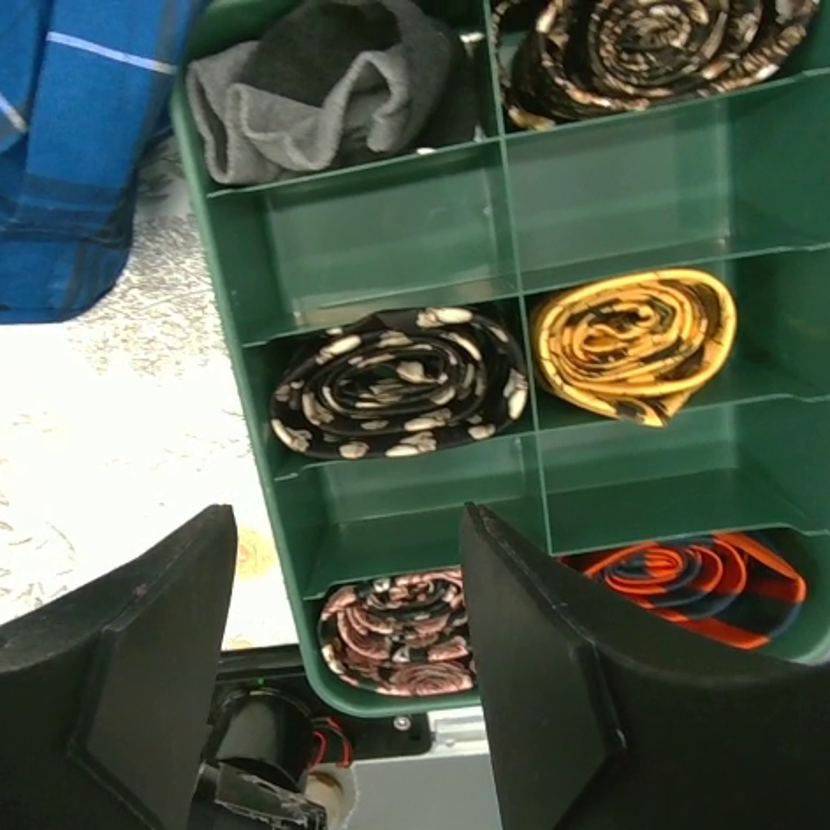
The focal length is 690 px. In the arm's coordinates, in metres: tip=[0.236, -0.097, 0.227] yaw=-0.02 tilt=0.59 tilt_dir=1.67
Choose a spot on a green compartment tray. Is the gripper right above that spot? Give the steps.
Green compartment tray: at (735, 185)
Spot straight below the gripper: (379, 364)
Gap right in the image ≈ 0.159 m
Gap up in the image ≈ 0.079 m
Image right, in the arm's axes = (cos(yaw), sin(yaw)) = (cos(-0.02), sin(-0.02)) = (1.000, -0.020)
Image up, in the arm's axes = (-sin(yaw), cos(yaw)) = (0.020, 1.000)
Move = gap right × image right + gap up × image up = 0.159 × (1.000, -0.020) + 0.079 × (0.020, 1.000) = (0.161, 0.076) m
New position = tip + move = (0.236, -0.097) + (0.161, 0.076) = (0.397, -0.021) m
Length of the move = √(0.161² + 0.076²) = 0.178 m
Lined up (within 0.02 m)? 0.178 ≥ 0.02, so no
